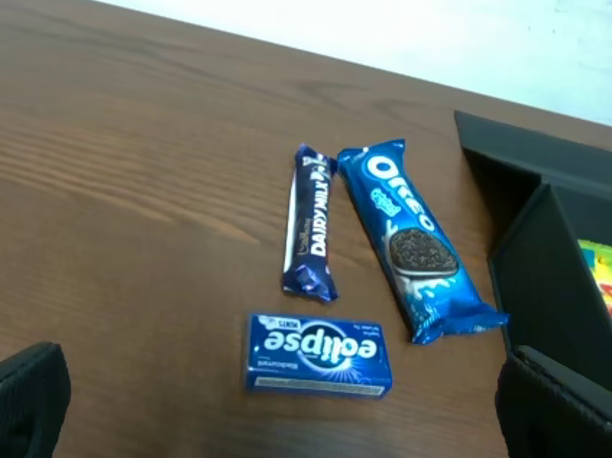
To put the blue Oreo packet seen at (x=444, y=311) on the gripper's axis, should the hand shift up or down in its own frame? down
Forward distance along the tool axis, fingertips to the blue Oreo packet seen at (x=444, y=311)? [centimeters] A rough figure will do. around 14 cm
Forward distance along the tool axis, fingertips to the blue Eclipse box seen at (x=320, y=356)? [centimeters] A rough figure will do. around 11 cm
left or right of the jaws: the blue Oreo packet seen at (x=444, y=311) right
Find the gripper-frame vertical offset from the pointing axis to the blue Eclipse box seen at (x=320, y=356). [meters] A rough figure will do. down by 0.11 m
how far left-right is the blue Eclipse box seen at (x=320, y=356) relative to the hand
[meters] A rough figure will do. right by 0.02 m
